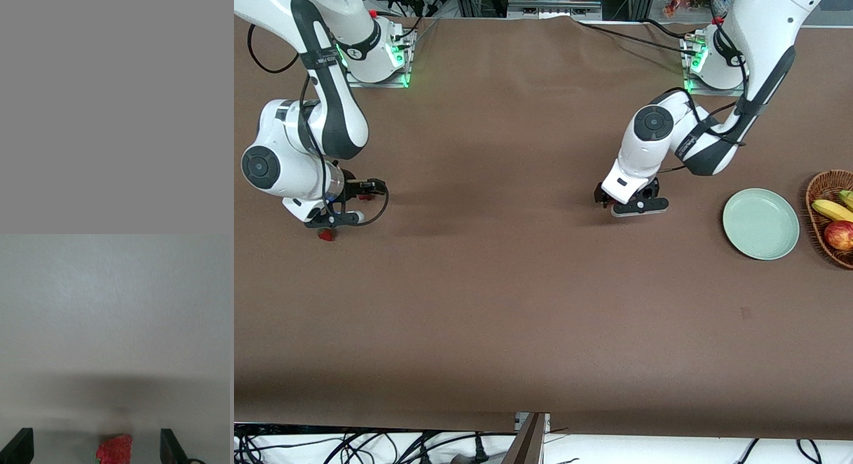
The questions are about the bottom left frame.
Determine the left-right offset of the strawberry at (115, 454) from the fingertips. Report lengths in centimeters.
It comes to 1.4 cm to the right.

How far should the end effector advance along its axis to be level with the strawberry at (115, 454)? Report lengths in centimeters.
The strawberry at (115, 454) is 0.6 cm ahead.

